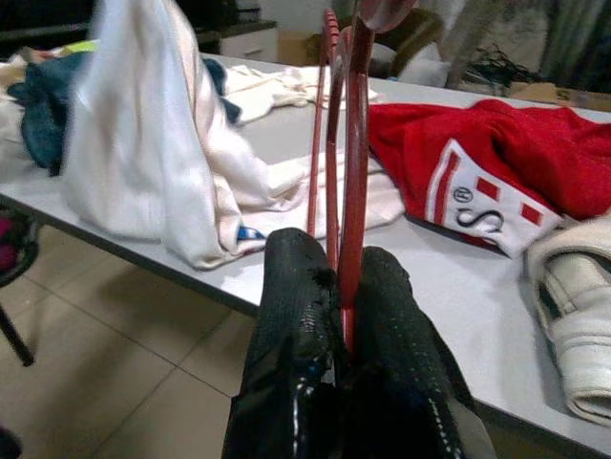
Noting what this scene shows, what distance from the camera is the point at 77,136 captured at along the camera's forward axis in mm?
317

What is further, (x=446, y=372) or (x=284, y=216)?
(x=284, y=216)

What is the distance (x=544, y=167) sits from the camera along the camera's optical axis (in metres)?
0.32

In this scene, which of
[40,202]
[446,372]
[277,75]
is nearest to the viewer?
[446,372]

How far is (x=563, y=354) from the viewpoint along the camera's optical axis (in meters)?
0.21

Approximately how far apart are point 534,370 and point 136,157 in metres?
0.33

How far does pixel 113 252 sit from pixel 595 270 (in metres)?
0.37

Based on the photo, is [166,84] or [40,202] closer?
[166,84]

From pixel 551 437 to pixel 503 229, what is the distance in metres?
0.16

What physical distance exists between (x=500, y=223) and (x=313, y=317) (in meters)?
0.31

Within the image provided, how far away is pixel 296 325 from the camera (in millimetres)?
60

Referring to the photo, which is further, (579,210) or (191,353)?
(191,353)

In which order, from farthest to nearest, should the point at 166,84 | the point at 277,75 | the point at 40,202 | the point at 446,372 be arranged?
the point at 277,75, the point at 40,202, the point at 166,84, the point at 446,372

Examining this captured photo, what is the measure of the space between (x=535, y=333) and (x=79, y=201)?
380 millimetres

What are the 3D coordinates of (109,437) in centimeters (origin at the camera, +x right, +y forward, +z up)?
(-43.1, 87.7, -47.5)

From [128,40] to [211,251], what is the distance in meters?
0.17

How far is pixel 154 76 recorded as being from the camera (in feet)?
0.97

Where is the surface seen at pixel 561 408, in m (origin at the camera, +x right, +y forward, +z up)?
(0.148, 0.218, -0.103)

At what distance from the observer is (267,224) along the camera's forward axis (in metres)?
0.34

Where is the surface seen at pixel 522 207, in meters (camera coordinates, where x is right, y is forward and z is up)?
(0.183, 0.316, 0.016)

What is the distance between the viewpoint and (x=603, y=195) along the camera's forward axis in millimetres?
313

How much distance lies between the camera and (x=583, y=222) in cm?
32.0

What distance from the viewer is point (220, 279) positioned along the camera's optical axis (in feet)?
1.00
